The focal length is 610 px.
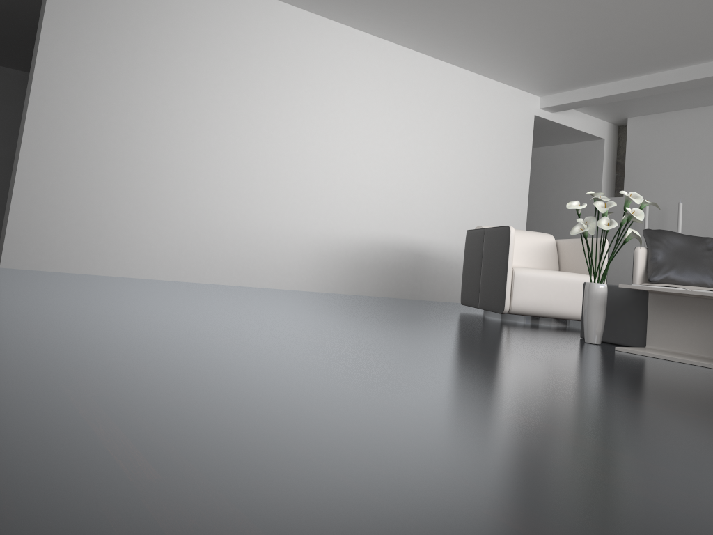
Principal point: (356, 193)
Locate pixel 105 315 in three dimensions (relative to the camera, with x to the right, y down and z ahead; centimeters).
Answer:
(-88, 43, 214)

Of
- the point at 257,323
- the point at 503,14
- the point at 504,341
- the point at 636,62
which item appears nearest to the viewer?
the point at 257,323

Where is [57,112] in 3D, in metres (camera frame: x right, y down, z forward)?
(-2.12, -0.58, 4.35)

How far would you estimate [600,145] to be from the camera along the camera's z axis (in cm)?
808

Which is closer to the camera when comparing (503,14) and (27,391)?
(27,391)

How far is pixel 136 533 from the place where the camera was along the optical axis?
562mm

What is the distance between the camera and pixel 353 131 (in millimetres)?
5786

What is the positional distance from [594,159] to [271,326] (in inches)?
267

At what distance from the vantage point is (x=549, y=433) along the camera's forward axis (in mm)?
1116

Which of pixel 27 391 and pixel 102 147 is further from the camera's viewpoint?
pixel 102 147

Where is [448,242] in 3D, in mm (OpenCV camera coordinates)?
(957, 511, 6409)

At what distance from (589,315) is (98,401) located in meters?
2.71

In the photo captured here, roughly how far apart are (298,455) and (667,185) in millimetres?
7441

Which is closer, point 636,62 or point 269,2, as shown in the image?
point 269,2

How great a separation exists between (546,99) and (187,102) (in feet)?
14.2

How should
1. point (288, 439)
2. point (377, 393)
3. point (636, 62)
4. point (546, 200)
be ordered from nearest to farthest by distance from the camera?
1. point (288, 439)
2. point (377, 393)
3. point (636, 62)
4. point (546, 200)

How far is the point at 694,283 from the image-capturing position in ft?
15.3

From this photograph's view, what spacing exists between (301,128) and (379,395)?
4328 mm

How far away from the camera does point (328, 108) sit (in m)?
5.64

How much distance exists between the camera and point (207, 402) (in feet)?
3.53

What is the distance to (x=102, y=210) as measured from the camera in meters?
4.50

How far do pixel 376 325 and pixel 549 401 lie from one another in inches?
58.7

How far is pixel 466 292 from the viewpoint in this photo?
4.88 meters
